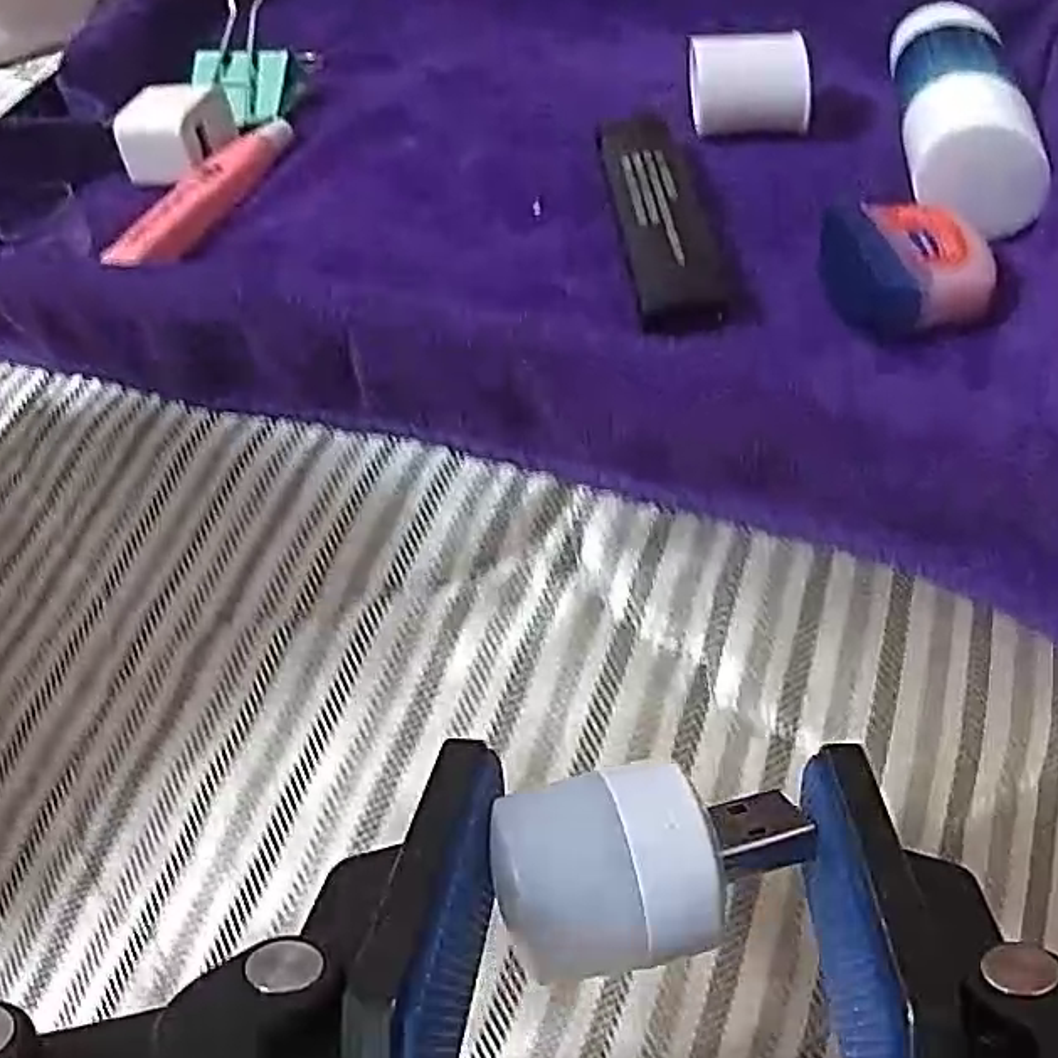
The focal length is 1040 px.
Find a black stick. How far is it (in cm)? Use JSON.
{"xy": [670, 219], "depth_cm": 24.2}
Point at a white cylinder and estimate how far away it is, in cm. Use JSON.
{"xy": [751, 84], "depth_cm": 26.9}
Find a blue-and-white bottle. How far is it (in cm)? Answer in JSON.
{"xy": [969, 132], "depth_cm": 23.0}
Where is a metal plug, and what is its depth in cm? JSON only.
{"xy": [624, 872], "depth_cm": 9.9}
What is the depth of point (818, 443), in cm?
17.7
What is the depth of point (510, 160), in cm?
28.1
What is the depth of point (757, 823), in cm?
11.0
